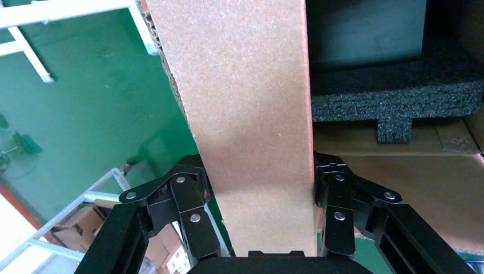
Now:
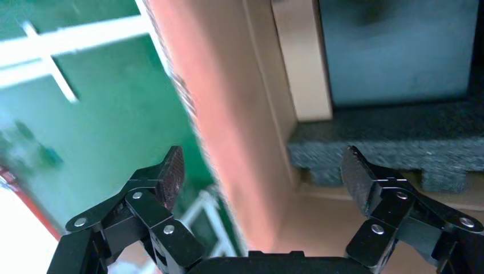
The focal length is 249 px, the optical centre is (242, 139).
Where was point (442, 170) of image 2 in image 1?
[392, 120]
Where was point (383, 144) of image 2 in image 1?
[343, 96]
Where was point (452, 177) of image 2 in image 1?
[401, 126]
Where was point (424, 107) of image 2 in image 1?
[383, 66]
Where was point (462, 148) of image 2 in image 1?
[408, 97]
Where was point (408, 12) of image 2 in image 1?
out of view
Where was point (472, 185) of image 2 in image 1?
[420, 137]
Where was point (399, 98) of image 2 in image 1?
[362, 59]
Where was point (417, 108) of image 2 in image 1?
[377, 68]
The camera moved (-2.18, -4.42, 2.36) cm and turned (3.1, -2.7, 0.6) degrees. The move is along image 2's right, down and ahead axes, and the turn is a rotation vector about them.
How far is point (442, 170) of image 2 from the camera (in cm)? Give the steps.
Match in image 1: (392, 120)
Lens distortion: small
Without the rotation = (392, 120) rotated by (-3.1, 2.7, -0.6) degrees = (408, 131)
Shift in y = 131 - 170 = -39 px
Pixels from centre = 131 - 139 = -8 px
Depth = (focal length * move down - pixels from centre * move ahead) / shift = (249 * (-4.42) - (-8) * 2.36) / (-39) = (-1100.58 - (-18.88)) / (-39) = -1081.7 / (-39) = 27.7 cm
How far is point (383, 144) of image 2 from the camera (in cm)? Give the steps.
Match in image 1: (343, 96)
Lens distortion: small
Without the rotation = (343, 96) rotated by (-3.1, 2.7, -0.6) degrees = (356, 108)
Shift in y = 108 - 144 = -36 px
Pixels from centre = 108 - 139 = -31 px
Depth = (focal length * move down - pixels from centre * move ahead) / shift = (249 * (-4.42) - (-31) * 2.36) / (-36) = (-1100.58 - (-73.16)) / (-36) = -1027.42 / (-36) = 28.5 cm
